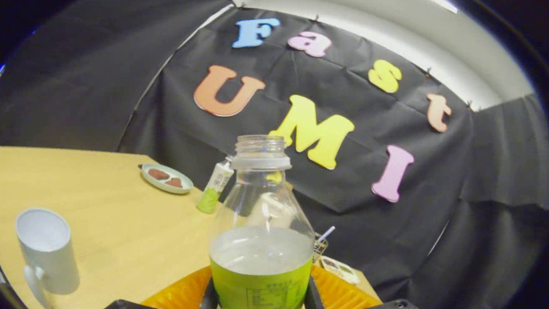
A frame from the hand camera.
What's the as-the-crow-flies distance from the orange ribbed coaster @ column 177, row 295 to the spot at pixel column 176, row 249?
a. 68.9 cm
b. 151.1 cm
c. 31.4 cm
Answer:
c
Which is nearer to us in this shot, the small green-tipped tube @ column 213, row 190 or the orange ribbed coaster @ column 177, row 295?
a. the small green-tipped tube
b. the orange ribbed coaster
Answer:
b
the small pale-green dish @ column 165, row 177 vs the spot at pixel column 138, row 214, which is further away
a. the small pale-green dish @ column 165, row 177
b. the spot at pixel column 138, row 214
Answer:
a
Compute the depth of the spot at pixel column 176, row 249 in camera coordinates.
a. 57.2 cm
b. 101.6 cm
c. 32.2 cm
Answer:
c
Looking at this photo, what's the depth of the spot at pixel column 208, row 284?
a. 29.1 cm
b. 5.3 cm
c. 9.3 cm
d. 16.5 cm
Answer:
c
